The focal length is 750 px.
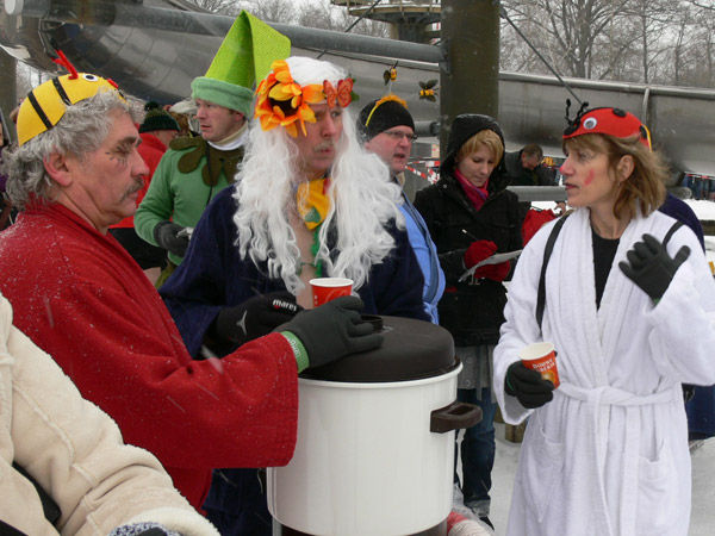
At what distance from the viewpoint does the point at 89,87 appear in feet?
5.56

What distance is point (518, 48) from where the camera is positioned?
1847 cm

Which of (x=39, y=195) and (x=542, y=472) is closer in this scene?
(x=39, y=195)

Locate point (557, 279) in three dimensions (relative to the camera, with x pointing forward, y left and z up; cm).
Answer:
(249, -66, -4)

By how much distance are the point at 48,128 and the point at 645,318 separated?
1717 millimetres

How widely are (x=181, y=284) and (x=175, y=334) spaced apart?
55cm

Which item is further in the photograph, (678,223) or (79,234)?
(678,223)

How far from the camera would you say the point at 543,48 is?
15.2m

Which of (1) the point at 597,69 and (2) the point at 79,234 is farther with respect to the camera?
(1) the point at 597,69

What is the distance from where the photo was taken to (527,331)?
255 centimetres

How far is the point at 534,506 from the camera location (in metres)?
2.49

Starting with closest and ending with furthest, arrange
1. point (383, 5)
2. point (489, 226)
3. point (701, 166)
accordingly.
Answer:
point (489, 226) < point (701, 166) < point (383, 5)

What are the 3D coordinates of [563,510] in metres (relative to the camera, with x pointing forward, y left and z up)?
(2.41, -0.66, -0.78)

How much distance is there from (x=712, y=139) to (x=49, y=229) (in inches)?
242

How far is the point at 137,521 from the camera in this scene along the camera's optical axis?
1.04m

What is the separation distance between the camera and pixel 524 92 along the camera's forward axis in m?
6.79

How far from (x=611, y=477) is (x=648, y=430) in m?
0.18

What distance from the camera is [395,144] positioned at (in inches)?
157

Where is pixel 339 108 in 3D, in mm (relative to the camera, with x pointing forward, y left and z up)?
(2365, 59, 504)

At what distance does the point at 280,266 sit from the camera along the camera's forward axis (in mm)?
2215

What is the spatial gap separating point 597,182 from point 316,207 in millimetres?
928

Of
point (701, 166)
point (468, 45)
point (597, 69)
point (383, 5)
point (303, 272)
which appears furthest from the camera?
point (597, 69)

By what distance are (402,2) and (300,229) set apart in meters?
11.3
